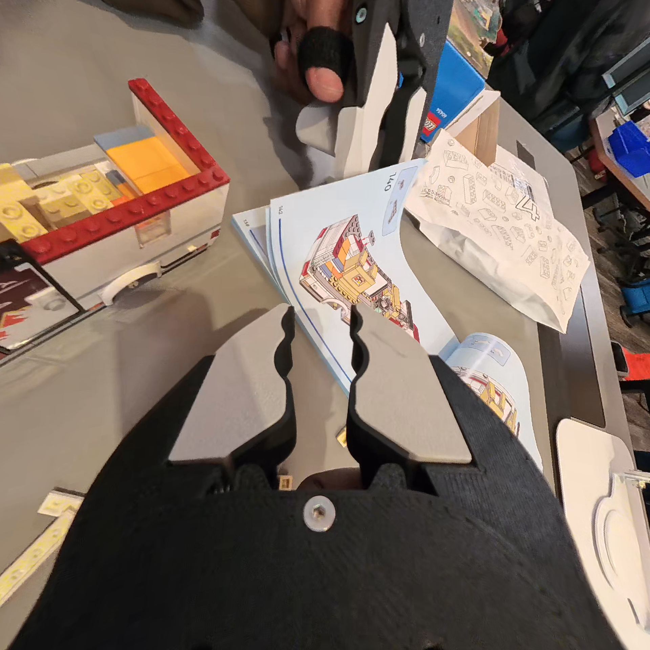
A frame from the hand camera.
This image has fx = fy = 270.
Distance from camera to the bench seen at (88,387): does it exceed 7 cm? Yes
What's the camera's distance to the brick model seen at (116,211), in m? 0.103 m
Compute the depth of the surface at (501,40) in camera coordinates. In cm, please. 245.8 cm
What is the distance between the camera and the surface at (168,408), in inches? 2.9 in
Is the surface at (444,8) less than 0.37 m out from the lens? Yes
